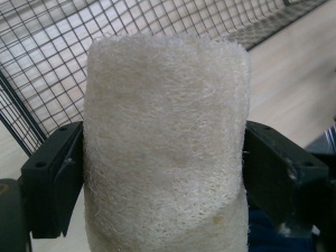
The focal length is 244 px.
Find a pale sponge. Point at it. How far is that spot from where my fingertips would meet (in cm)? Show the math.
Where the fingertips would meet: pixel (159, 138), depth ≈ 11.4 cm
Pale sponge: pixel (165, 150), depth ≈ 7.3 cm
Ahead = object depth − fingertip depth = 7.3 − 11.4 = -4.1 cm
Right of the fingertips ≈ -0.2 cm
Down from the fingertips ≈ 0.1 cm
Straight-line distance = √(ahead² + right² + down²) = √((-4.1)² + (-0.2)² + 0.1²) = 4.1 cm
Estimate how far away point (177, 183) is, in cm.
7.4
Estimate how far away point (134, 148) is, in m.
0.07
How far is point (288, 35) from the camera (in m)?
0.34
